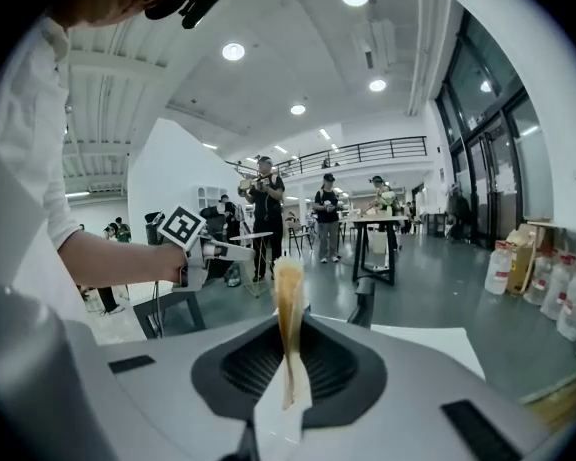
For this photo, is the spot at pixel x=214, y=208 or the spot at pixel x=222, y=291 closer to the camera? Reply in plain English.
Should be the spot at pixel x=222, y=291.
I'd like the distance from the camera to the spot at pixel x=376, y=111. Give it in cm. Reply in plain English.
Depth: 479 centimetres.
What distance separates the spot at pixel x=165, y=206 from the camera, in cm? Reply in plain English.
272 centimetres from the camera.
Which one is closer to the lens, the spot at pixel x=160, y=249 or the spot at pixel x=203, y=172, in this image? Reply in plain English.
the spot at pixel x=160, y=249
